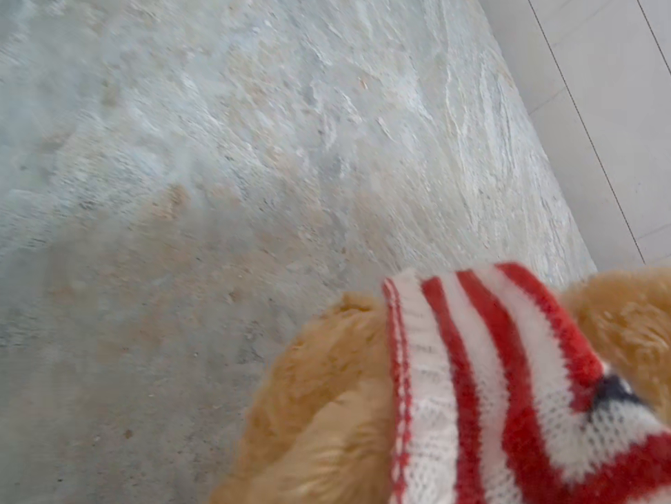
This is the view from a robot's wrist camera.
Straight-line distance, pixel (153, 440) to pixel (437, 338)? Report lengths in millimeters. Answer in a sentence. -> I get 181 millimeters.
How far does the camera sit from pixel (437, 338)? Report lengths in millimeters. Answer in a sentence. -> The camera is 101 millimeters from pixel (437, 338).
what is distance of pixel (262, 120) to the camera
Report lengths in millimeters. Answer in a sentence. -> It's about 346 millimeters away.
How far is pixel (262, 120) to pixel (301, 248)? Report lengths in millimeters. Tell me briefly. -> 92 millimeters
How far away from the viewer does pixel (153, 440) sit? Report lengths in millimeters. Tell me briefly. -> 231 millimeters from the camera.
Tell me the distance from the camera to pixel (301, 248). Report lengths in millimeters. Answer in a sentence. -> I'd estimate 324 millimeters.
